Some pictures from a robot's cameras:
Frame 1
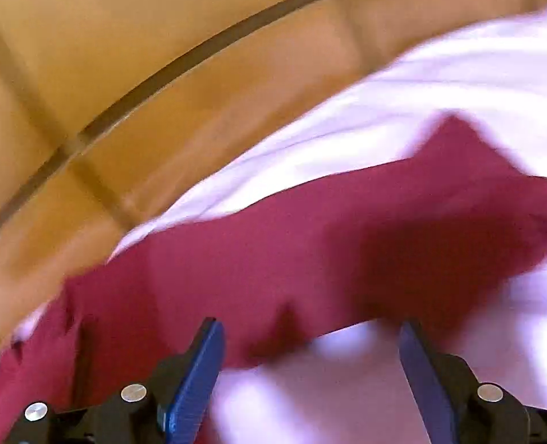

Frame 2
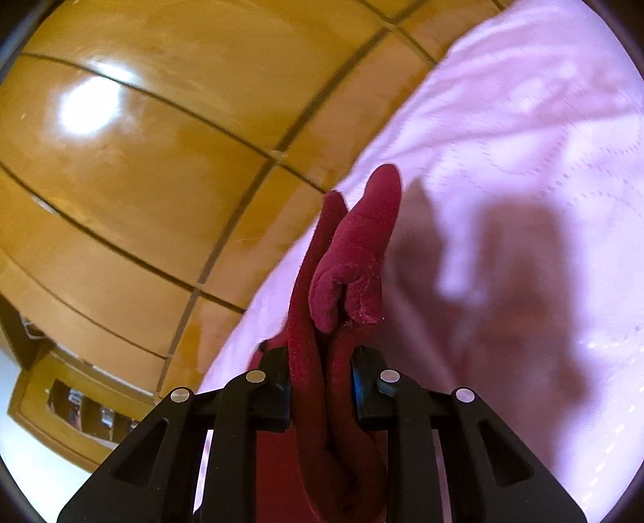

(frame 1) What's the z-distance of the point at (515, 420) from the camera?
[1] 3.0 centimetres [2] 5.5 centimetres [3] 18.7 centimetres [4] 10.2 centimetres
[2] 5.5 centimetres

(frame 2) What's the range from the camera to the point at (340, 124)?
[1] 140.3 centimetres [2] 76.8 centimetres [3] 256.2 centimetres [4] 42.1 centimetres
[4] 42.1 centimetres

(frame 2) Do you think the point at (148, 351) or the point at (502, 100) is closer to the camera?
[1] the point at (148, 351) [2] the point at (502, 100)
[2] the point at (502, 100)

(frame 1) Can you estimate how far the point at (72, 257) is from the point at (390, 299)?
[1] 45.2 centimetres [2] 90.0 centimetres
[1] 45.2 centimetres

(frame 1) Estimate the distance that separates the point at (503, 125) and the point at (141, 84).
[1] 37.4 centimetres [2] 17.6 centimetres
[1] 37.4 centimetres

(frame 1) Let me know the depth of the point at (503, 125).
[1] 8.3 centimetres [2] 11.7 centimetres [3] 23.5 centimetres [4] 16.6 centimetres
[3] 23.5 centimetres

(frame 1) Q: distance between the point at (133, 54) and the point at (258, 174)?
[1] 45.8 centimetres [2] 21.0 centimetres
[2] 21.0 centimetres

